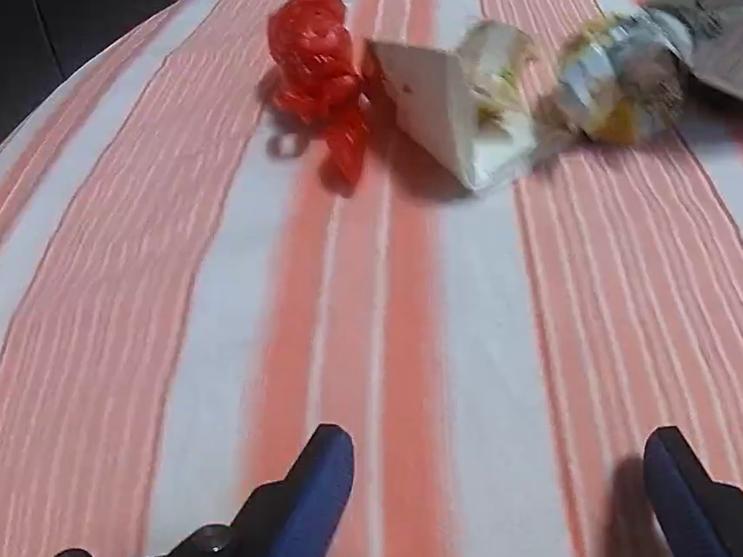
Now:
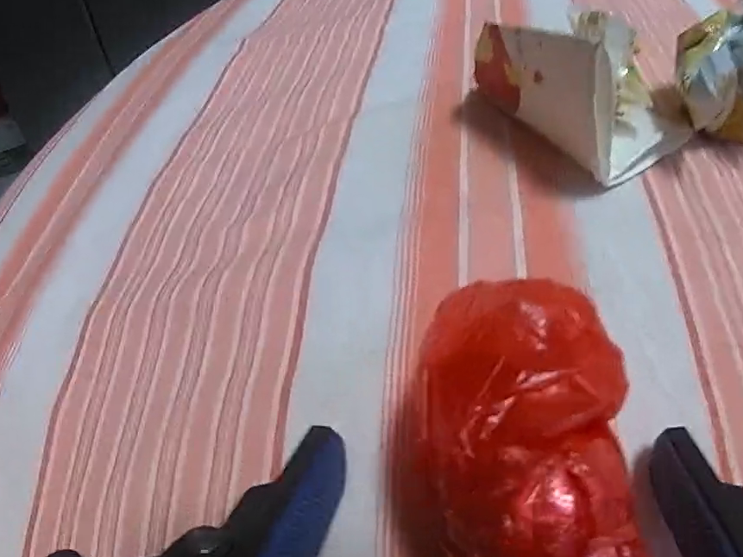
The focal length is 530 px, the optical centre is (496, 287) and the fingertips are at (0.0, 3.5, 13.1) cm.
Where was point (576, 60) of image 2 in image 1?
[435, 72]
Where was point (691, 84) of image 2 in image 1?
[563, 89]
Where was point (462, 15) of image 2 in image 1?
[372, 26]
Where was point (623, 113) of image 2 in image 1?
[504, 119]
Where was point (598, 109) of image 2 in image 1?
[457, 119]
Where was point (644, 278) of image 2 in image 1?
[499, 279]
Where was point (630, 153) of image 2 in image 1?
[498, 158]
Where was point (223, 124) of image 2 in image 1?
[140, 137]
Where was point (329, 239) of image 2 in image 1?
[215, 247]
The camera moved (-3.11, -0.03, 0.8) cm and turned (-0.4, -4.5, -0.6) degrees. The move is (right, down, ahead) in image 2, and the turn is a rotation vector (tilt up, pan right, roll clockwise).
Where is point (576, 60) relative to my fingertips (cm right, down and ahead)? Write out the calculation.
Same point in image 1: (435, 72)
Lens distortion: too large to triangulate
Depth by eye ≈ 15.4 cm
Right of the camera ≈ 2.5 cm
Down from the camera ≈ -7.1 cm
From the fingertips = (right, down, depth) - fingertips = (2.5, -7.1, 15.4) - (0.0, 3.5, 13.1) = (2.5, -10.6, 2.3) cm
Is that point where the fingertips would close? no
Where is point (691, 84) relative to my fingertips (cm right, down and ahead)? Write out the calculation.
Same point in image 1: (563, 89)
Lens distortion: too large to triangulate
Depth by eye ≈ 16.9 cm
Right of the camera ≈ 6.9 cm
Down from the camera ≈ -7.2 cm
From the fingertips = (right, down, depth) - fingertips = (6.9, -7.2, 16.9) - (0.0, 3.5, 13.1) = (6.9, -10.7, 3.8) cm
Is that point where the fingertips would close? no
